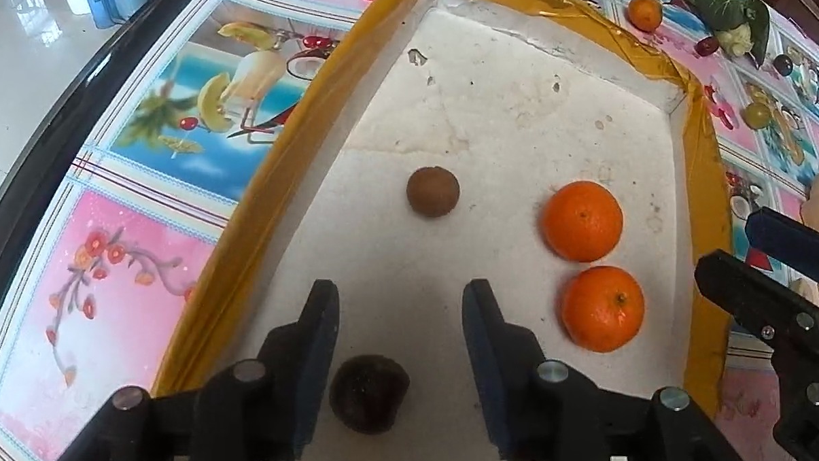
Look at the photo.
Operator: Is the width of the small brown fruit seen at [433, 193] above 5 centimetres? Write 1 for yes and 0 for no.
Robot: 0
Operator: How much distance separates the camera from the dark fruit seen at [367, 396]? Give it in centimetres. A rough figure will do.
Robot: Close to 12 centimetres.
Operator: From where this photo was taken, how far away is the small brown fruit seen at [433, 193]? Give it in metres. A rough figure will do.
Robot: It's 0.17 metres away.
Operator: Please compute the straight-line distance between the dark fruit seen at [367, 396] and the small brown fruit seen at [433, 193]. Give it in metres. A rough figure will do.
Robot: The distance is about 0.08 metres.
